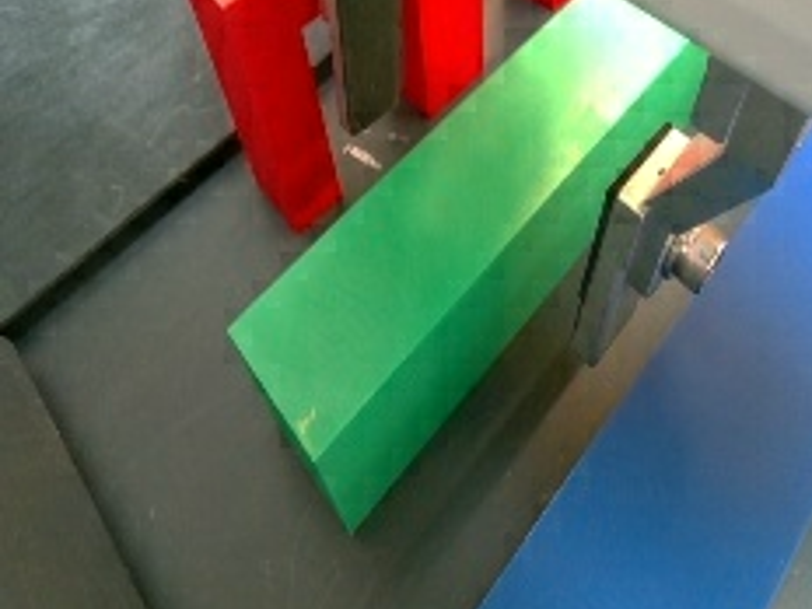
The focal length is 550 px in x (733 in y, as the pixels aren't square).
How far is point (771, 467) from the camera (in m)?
0.107
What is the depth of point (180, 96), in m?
0.201
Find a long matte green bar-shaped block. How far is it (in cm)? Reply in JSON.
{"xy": [397, 313], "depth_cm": 13.1}
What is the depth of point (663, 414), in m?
0.114
